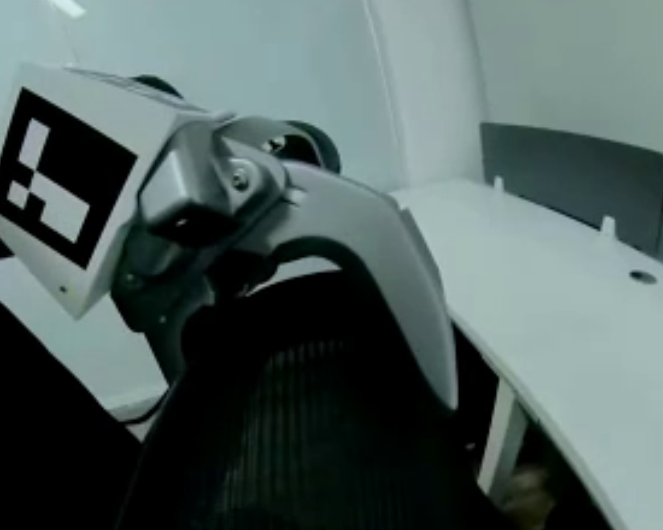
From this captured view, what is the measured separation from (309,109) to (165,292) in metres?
1.573

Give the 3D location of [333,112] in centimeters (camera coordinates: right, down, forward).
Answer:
(2.7, -64.6, 161.4)

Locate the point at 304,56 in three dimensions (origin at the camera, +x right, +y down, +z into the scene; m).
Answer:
(-0.072, -0.853, 1.512)

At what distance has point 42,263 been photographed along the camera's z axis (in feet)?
0.417

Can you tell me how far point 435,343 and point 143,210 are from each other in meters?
0.127

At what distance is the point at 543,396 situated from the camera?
0.520 meters

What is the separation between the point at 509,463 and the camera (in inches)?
27.61

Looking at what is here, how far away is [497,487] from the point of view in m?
0.729

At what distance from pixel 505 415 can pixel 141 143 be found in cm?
73.6

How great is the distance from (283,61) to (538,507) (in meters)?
1.861

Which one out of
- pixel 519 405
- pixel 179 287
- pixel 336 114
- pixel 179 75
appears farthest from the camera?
pixel 336 114

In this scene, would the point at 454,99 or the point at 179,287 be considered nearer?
the point at 179,287

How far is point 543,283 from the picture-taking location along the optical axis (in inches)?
32.27

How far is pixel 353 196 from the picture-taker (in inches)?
5.78

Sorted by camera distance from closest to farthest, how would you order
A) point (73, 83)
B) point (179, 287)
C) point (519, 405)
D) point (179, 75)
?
point (73, 83), point (179, 287), point (519, 405), point (179, 75)

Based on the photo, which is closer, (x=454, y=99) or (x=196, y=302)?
(x=196, y=302)

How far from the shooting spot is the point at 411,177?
5.787 ft

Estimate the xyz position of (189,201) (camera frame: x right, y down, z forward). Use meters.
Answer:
(-0.046, -0.023, 0.119)

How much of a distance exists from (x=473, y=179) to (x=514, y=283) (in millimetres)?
1082

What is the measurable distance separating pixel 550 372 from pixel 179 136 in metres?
0.635

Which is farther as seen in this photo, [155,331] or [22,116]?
[155,331]

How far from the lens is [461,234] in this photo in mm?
1140

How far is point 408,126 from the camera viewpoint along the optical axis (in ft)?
5.565
